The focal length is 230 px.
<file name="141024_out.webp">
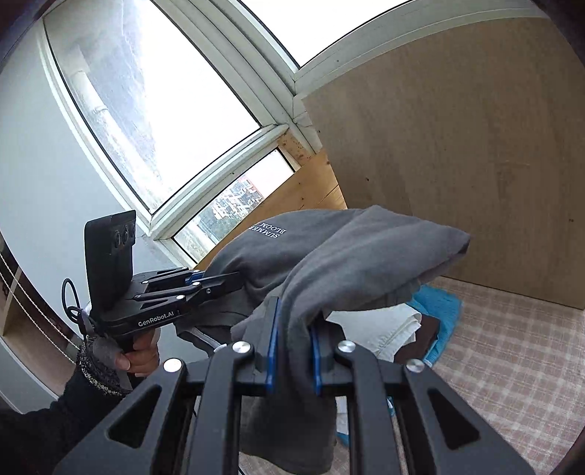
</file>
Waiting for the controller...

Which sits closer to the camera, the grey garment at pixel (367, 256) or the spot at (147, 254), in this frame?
grey garment at pixel (367, 256)

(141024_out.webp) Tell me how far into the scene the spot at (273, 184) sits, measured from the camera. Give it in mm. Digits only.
586

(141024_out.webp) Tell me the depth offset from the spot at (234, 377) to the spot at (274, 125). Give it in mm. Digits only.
460

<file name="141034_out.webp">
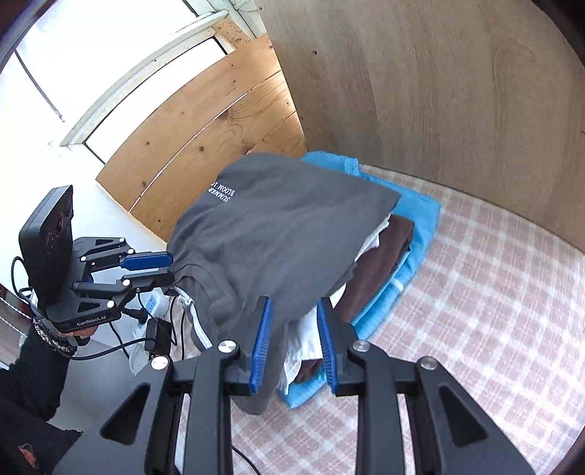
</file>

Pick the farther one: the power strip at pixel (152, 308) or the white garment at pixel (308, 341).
power strip

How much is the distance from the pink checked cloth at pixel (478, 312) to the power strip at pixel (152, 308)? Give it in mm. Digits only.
548

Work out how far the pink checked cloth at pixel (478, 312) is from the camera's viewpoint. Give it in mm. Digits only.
192

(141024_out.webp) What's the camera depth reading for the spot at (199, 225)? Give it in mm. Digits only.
519

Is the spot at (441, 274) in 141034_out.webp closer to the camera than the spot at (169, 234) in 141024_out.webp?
Yes.

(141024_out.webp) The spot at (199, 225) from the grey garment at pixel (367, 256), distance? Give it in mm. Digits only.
485

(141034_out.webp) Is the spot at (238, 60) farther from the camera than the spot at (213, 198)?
Yes.

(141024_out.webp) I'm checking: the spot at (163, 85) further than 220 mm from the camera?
Yes.

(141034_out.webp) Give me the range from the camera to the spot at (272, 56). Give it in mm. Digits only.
341

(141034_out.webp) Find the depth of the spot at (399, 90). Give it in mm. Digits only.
216

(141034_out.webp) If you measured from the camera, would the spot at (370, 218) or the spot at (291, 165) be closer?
spot at (370, 218)

